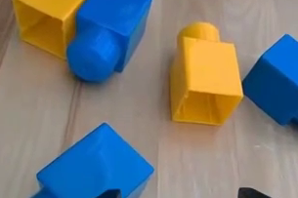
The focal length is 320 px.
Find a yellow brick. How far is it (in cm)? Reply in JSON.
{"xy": [205, 77], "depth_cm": 16.5}
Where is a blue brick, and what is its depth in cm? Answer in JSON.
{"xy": [89, 180], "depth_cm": 12.8}
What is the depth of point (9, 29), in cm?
19.4
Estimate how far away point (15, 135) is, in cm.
16.3
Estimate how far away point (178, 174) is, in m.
0.171
